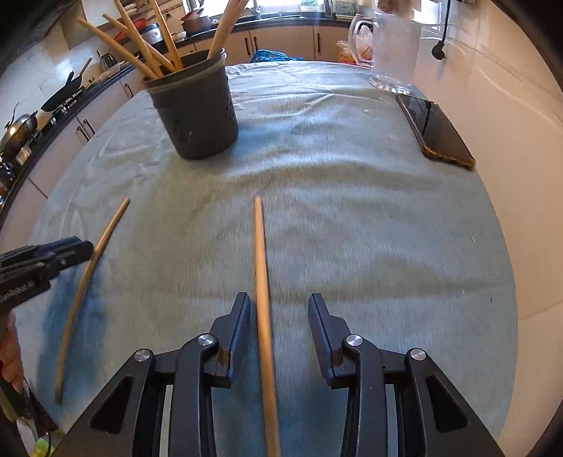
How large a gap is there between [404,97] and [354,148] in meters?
0.187

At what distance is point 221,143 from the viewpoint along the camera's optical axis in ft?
0.647

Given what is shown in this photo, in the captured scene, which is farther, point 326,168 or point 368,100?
point 368,100

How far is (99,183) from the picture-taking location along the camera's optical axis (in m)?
0.216

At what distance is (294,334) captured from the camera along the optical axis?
0.391 ft

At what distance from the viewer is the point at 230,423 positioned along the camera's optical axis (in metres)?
0.094

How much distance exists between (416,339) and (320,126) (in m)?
0.221

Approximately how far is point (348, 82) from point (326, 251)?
1.049 ft

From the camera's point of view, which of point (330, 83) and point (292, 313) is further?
point (330, 83)

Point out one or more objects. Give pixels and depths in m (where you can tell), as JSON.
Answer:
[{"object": "glass jug", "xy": [394, 49]}, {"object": "stick", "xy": [264, 309], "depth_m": 0.125}, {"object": "dark phone", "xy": [436, 130], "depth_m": 0.194}, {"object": "dark perforated holder", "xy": [194, 109], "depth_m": 0.151}]

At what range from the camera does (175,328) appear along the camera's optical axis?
0.411 feet

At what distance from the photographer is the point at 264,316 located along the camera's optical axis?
4.83 inches

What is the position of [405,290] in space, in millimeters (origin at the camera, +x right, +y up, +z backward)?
(85, -32, -123)

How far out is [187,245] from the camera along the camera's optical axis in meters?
0.155

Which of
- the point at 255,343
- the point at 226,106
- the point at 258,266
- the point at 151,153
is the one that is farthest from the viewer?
the point at 151,153

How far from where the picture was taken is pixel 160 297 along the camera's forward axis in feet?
0.448

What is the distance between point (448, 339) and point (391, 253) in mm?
78

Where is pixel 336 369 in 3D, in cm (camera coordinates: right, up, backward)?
(2.2, -4.7, -6.8)
